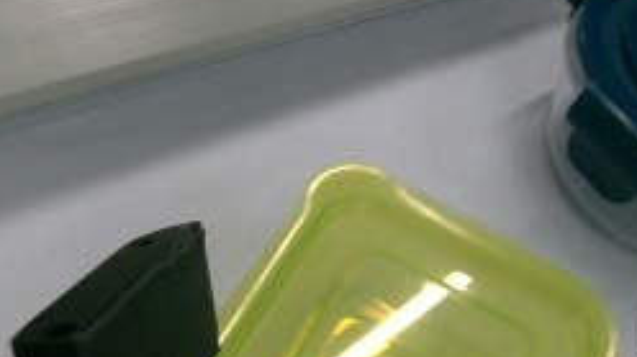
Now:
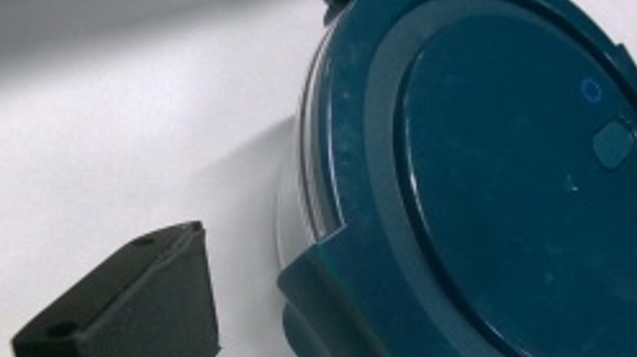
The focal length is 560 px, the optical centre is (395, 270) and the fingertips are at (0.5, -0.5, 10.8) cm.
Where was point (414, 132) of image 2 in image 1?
[635, 45]
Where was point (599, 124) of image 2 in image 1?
out of view
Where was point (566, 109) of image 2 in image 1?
out of view
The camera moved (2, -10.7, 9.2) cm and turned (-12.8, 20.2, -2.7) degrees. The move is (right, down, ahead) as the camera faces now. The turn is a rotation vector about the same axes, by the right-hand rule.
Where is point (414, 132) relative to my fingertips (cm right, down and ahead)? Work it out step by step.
Match in image 1: (635, 45)
Lens distortion: small
Corrected for the turn = (635, 45) rotated by (12.8, -20.2, 2.7) degrees = (451, -81)
Parallax in y = -81 − 132 = -213 px
Pixels from centre = -81 − 270 = -351 px
Depth = (focal length × move down − pixels from centre × move ahead) / parallax = (560 × (-10.7) − (-351) × 9.2) / (-213) = (-5992 − (-3229.2)) / (-213) = -2762.8 / (-213) = 13.0 cm
Right of the camera = (x − centre x) × depth / focal length = (414 − 395) × 13.0 / 560 = 0.4 cm
Down from the camera = (y − centre y) × depth / focal length = (132 − 270) × 13.0 / 560 = -3.2 cm
Offset = (right, down, depth) − fingertips = (0.4, -3.2, 13.0) − (0.5, -0.5, 10.8) = (-0.1, -2.7, 2.2) cm
Between the fingers? no
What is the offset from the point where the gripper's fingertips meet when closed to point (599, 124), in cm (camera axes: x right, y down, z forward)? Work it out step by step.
Match in image 1: out of view, so can't triangulate
Depth by eye ≈ 17.1 cm
Right of the camera = (x − centre x) × depth / focal length = (599 − 395) × 17.1 / 560 = 6.2 cm
Down from the camera = (y − centre y) × depth / focal length = (124 − 270) × 17.1 / 560 = -4.5 cm
Offset = (right, down, depth) − fingertips = (6.2, -4.5, 17.1) − (0.5, -0.5, 10.8) = (5.7, -4.0, 6.3) cm
Between the fingers? no
